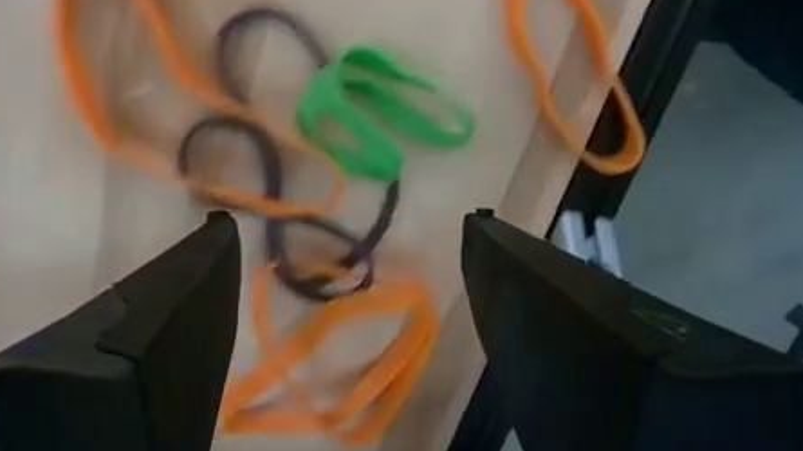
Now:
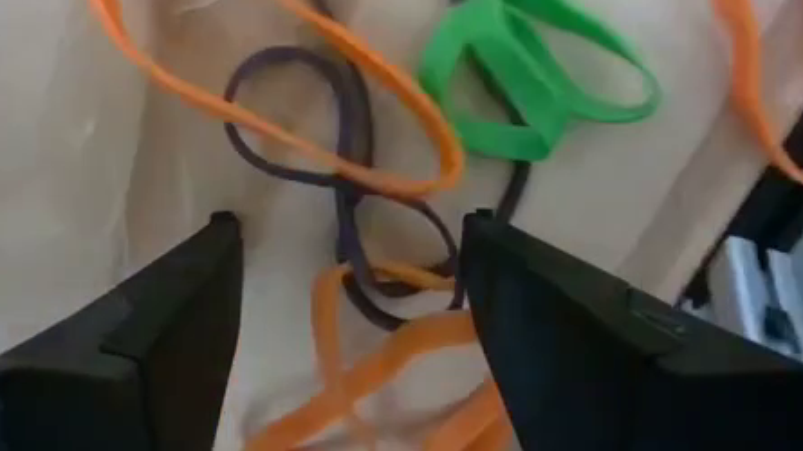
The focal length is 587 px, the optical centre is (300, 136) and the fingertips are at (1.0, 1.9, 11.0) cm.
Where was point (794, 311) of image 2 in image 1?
[613, 261]
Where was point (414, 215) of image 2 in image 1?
[314, 228]
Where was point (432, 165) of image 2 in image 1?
[325, 190]
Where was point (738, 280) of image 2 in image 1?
[569, 246]
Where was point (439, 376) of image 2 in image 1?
[354, 342]
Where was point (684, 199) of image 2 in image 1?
[519, 191]
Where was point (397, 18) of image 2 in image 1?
[281, 92]
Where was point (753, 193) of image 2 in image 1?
[572, 182]
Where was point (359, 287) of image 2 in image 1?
[288, 281]
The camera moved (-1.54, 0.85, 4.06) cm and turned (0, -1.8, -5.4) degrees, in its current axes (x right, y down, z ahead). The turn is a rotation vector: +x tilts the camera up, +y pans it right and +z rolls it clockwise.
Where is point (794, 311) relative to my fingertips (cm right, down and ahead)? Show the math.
Same point in image 1: (613, 261)
Lens distortion: small
Without the rotation = (613, 261) rotated by (0, 1.8, 5.4) degrees = (624, 293)
Shift in x = 624 - 794 = -170 px
Pixels from centre = 624 - 300 = 324 px
Depth = (focal length · move right - pixels from centre · move ahead) / shift = (587 · (-1.54) - 324 · 4.06) / (-170) = (-903.98 - 1315.44) / (-170) = -2219.42 / (-170) = 13.1 cm
Right of the camera ≈ 11.2 cm
Down from the camera ≈ 4.0 cm
From the fingertips = (right, down, depth) - fingertips = (11.2, 4.0, 13.1) - (1.0, 1.9, 11.0) = (10.2, 2.1, 2.1) cm
If I closed now, would that point be between the fingertips? no
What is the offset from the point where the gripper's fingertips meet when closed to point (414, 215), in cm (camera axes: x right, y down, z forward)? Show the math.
Same point in image 1: (314, 228)
Lens distortion: small
Without the rotation = (314, 228) rotated by (0, 1.8, 5.4) degrees = (324, 230)
Shift in x = 324 - 414 = -90 px
Pixels from centre = 324 - 300 = 24 px
Depth = (focal length · move right - pixels from centre · move ahead) / shift = (587 · (-1.54) - 24 · 4.06) / (-90) = (-903.98 - 97.44) / (-90) = -1001.42 / (-90) = 11.1 cm
Right of the camera = (x - centre x) · depth / focal length = (414 - 300) · 11.1 / 587 = 2.2 cm
Down from the camera = (y - centre y) · depth / focal length = (215 - 136) · 11.1 / 587 = 1.5 cm
From the fingertips = (right, down, depth) - fingertips = (2.2, 1.5, 11.1) - (1.0, 1.9, 11.0) = (1.2, -0.4, 0.1) cm
If I closed now, would that point be between the fingertips? yes
